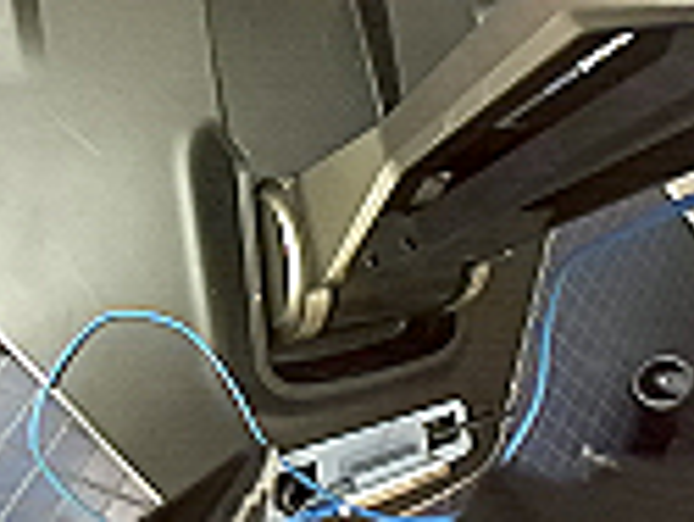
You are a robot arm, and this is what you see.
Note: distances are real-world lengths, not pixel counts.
the point at (691, 269) to the point at (607, 430) dist: 20.8 inches
the point at (86, 324) observed depth: 13.2 inches
the point at (158, 397) to the point at (86, 324) straight line: 2.8 inches
depth to the point at (63, 463): 23.3 inches
camera range to the point at (158, 397): 13.8 inches
the point at (291, 147) to the point at (63, 463) straight line: 18.9 inches
